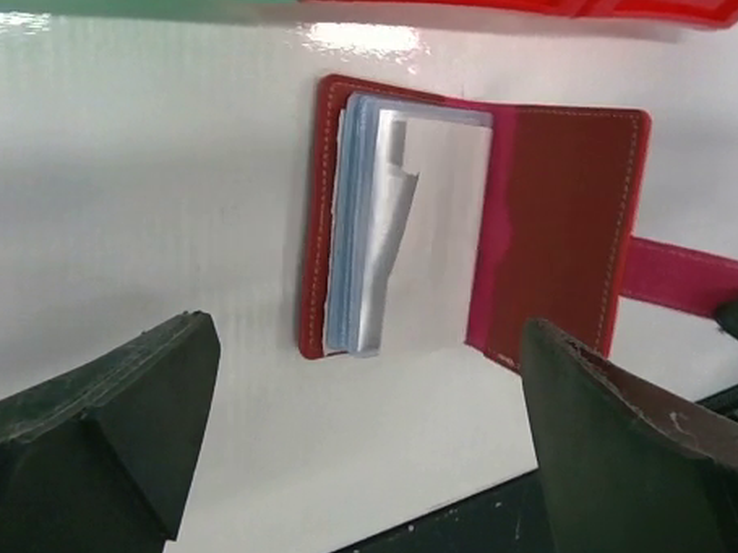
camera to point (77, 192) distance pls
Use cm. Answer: 19.0 cm.
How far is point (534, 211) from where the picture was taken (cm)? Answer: 24.1 cm.
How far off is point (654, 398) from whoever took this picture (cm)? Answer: 9.2 cm.
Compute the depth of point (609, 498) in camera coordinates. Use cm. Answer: 8.8 cm.
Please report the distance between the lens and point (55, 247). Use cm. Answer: 19.0 cm.
